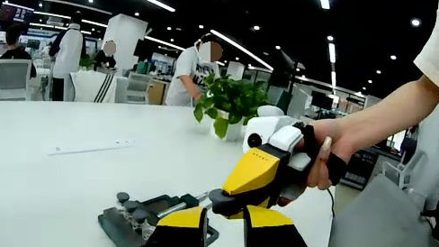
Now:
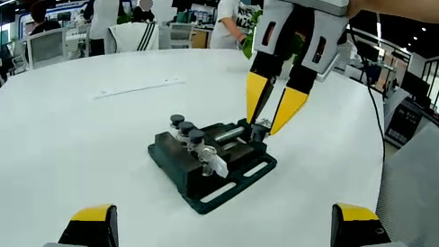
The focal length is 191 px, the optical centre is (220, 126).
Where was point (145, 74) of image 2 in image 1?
[98, 132]
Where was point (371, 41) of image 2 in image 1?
[325, 89]
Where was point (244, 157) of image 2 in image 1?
hidden
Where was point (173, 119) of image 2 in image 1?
[119, 197]
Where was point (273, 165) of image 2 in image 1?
[216, 237]
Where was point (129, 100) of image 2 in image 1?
[81, 161]
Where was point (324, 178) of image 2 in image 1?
hidden
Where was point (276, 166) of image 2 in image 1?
[218, 237]
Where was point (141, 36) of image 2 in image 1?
[99, 87]
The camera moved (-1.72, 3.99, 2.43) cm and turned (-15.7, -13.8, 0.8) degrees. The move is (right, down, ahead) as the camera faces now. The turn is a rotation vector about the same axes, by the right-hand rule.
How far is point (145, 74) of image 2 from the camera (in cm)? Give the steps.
In image 1: (98, 132)
Lens distortion: too large to triangulate
Estimated depth ≈ 58.7 cm
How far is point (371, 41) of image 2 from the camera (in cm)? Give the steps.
In image 1: (325, 89)
Lens distortion: too large to triangulate
Estimated depth ≈ 372.0 cm
